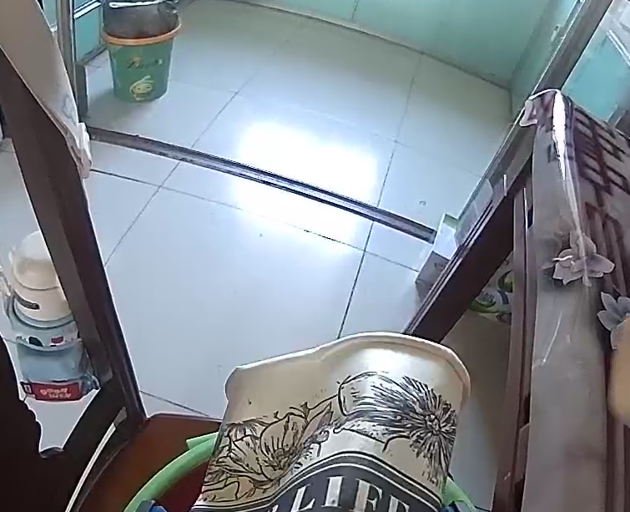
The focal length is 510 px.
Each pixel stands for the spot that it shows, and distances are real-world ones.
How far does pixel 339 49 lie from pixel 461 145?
0.761 metres

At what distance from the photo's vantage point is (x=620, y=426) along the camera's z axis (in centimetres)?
27.4

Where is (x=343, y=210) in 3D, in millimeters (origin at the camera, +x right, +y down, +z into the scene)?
(81, -134, 1477)

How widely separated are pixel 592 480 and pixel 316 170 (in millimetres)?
1391

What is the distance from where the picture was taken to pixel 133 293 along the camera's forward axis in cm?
114.2

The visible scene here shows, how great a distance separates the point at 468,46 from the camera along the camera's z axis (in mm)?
2364

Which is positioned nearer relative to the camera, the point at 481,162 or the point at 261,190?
the point at 261,190

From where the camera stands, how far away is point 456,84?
2.292m

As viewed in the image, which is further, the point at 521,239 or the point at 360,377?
the point at 521,239

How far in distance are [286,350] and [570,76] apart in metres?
0.915

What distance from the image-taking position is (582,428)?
271 mm

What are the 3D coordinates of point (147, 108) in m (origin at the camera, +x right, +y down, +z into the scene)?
(-0.554, -0.524, 1.644)

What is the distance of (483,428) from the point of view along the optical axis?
1.094m

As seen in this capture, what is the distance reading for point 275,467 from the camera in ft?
0.349

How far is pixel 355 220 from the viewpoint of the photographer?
1460 millimetres

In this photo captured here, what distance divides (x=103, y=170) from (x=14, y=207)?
0.280m

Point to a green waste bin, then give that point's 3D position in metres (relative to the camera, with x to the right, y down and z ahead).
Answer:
(137,48), at (-0.551, -0.698, 1.502)
